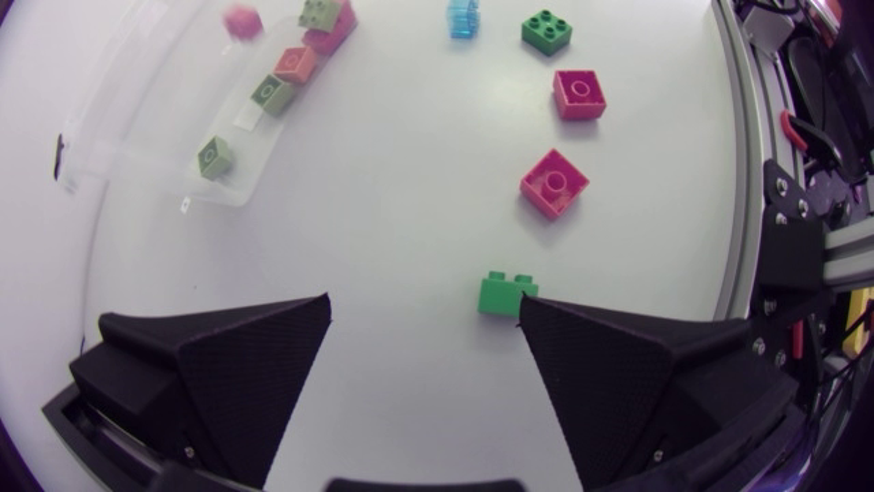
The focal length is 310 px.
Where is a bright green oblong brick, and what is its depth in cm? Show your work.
Pixel: (508, 293)
Edge pixels: (505, 317), (510, 280)
Size in the image = √((510 - 505)² + (317 - 280)²) = 37 px
Real size ≈ 2.0 cm
Distance from the camera = focal length · real size / size in the image = 310 · 2.0 / 37 = 16.8 cm
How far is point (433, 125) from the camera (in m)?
0.224
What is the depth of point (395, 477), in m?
0.175
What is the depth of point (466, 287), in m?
0.196
